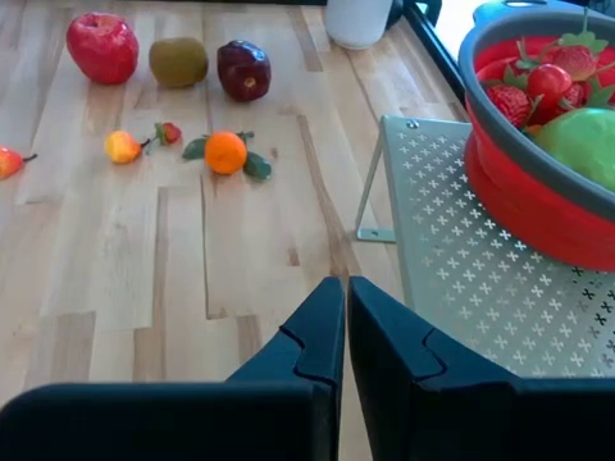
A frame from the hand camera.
(1) The point at (50, 260): less than 20 centimeters from camera? (yes/no)
Solution: no
(2) How far away from the viewer does the point at (605, 128) sit in cm?
Solution: 21.1 centimeters
(3) How much distance separates the camera from the point at (386, 246) in cm?
Solution: 41.4 centimeters
(4) For this image, determine the depth of the point at (499, 33). Report lengths in cm.
Solution: 26.3 centimeters
(5) How much distance lies between the point at (605, 128) and the point at (542, 106), point to point in cm?
Solution: 5.1 centimeters
(6) How far is the point at (477, 168) from me, looking through this camera in cm?
Solution: 25.8 centimeters
(7) If you measured straight from the point at (386, 246) to the point at (477, 168) with a ruler, what would you get in cm?
Solution: 16.7 centimeters
